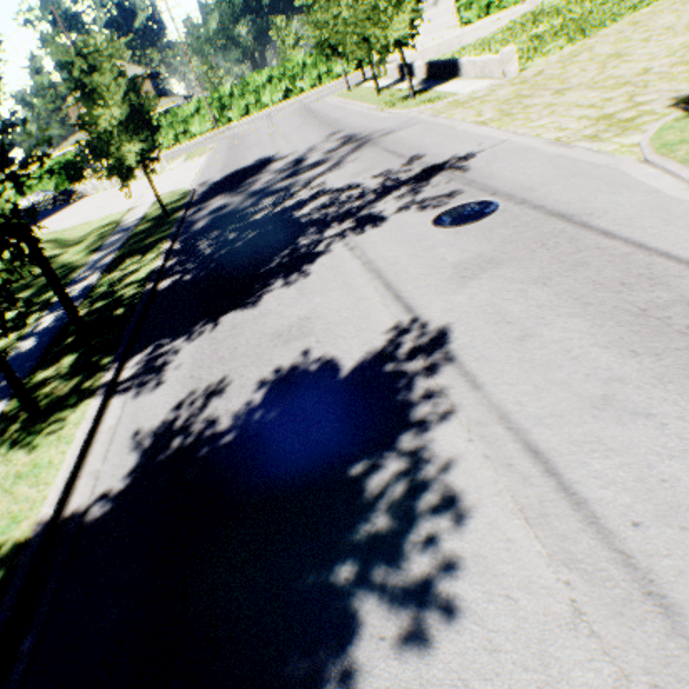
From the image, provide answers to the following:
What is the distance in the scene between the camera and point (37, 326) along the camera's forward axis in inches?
472

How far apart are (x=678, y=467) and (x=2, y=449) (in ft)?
25.8

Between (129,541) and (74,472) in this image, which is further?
(74,472)

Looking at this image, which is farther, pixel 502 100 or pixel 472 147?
pixel 502 100

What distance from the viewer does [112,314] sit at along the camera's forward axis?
1085 centimetres

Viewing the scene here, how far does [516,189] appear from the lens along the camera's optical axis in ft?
32.0

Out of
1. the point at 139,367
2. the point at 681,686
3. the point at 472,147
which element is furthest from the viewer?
the point at 472,147

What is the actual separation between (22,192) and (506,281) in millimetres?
6297

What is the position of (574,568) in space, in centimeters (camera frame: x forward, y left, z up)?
(373, -141, -140)

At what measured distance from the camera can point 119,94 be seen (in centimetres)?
1489

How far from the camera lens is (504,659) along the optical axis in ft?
11.0

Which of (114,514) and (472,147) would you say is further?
(472,147)

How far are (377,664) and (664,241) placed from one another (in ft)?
19.0

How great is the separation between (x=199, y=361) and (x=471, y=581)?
5258 mm

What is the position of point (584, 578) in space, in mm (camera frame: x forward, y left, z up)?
(3658, -1445, -1429)

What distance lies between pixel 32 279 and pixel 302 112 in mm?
23778

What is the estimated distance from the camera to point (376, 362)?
640cm

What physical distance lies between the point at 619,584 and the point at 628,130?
9325mm

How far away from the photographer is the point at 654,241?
22.6 feet

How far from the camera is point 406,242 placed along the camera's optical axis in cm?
926

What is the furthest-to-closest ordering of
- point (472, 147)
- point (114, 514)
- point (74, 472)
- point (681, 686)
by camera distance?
1. point (472, 147)
2. point (74, 472)
3. point (114, 514)
4. point (681, 686)

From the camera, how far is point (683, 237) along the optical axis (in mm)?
6755

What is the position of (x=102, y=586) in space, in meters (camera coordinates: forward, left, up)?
(4.66, 2.19, -2.16)
